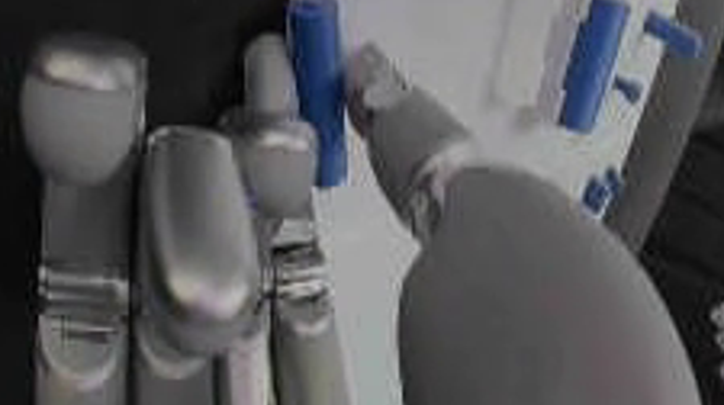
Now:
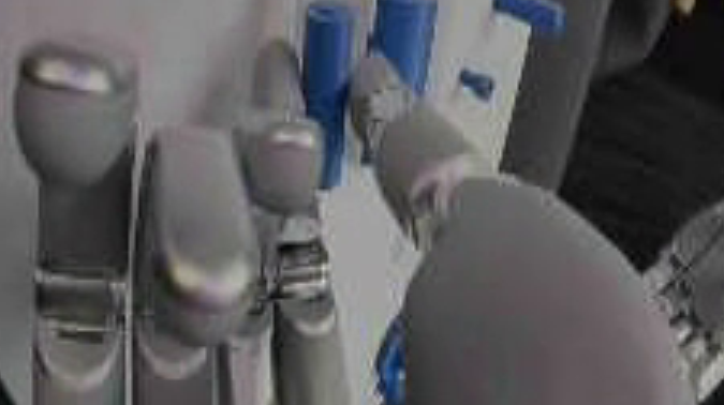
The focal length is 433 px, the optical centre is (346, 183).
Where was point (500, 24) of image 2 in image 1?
[646, 42]
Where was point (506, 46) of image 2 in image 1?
[648, 62]
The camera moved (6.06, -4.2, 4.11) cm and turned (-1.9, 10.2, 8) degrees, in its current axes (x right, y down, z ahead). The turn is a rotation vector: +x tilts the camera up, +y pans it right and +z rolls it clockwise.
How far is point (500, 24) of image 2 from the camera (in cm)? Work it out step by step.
Same point in image 1: (646, 42)
Lens distortion: too large to triangulate
Depth by eye ≈ 28.5 cm
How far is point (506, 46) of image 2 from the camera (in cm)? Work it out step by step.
Same point in image 1: (648, 62)
Lens distortion: too large to triangulate
Depth by eye ≈ 31.2 cm
